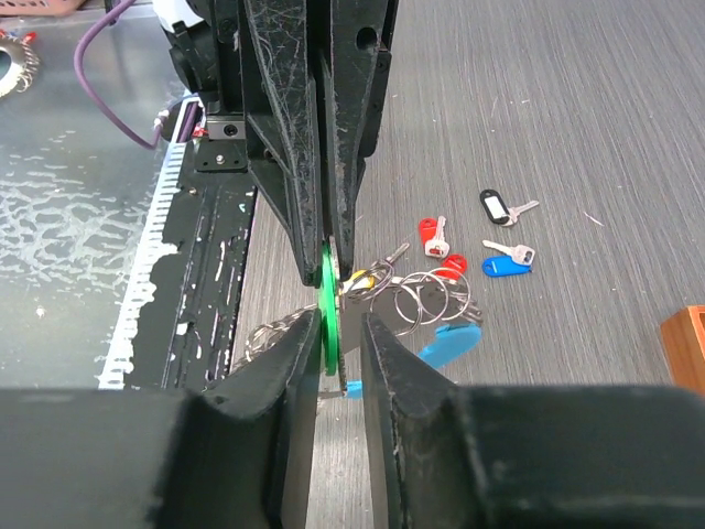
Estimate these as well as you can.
Question: As the wrist camera sees it, which direction, left or right, takes the gripper away from contact with the red tag @ x=454, y=261? Return JSON.
Answer: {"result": "left"}

Question: If the next step is backing off from the blue-tagged key @ x=498, y=267, which way, right or left in the camera image, should the gripper head? Return JSON.
Answer: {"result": "left"}

